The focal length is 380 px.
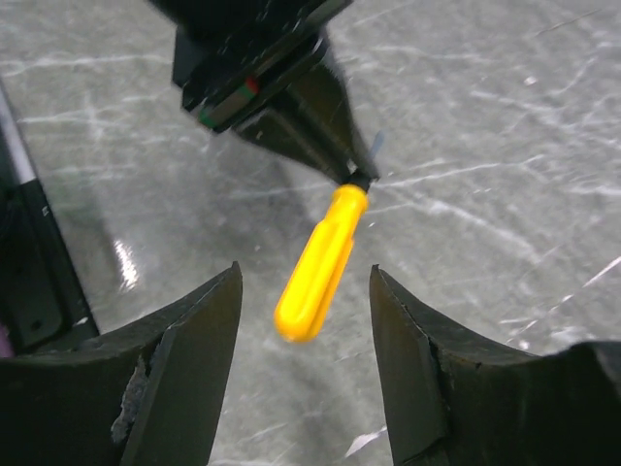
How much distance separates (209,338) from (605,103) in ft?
1.459

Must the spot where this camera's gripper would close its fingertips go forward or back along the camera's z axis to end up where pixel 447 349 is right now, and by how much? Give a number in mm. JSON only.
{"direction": "back", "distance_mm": 74}

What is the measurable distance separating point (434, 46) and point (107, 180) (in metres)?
0.323

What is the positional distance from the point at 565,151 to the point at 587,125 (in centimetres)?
4.5

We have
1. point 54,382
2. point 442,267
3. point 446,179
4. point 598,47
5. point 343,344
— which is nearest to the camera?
point 54,382

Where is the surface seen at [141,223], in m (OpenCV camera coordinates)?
(-0.129, -0.005, 0.279)

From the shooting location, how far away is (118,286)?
0.261 metres

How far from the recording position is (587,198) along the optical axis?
0.333m

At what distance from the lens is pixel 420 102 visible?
34.9cm

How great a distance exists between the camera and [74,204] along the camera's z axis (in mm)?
278

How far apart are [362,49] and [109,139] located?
0.240m

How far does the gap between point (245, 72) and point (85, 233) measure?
0.655ft

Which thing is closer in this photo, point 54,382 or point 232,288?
point 54,382

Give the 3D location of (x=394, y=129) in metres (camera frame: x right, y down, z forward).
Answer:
(0.067, -0.089, 0.334)

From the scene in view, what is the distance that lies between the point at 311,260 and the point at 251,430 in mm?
145

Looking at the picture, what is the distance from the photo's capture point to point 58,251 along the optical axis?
0.262m

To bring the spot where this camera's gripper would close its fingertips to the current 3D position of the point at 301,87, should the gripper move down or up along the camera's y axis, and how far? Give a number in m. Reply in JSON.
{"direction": "up", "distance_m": 0.076}

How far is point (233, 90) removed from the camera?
147 mm

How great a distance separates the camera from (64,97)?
0.309 m

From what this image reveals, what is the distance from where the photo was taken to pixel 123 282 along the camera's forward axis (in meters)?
0.263

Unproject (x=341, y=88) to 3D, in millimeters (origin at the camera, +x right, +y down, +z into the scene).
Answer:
(10, -58, 157)

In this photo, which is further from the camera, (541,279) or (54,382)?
(541,279)

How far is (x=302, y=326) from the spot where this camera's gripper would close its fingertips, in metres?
0.019

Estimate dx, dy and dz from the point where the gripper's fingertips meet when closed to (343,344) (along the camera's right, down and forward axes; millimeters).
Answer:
(24, 60, 116)

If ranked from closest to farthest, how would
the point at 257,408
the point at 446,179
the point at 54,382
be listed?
the point at 54,382
the point at 257,408
the point at 446,179

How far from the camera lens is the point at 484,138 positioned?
34.2 cm
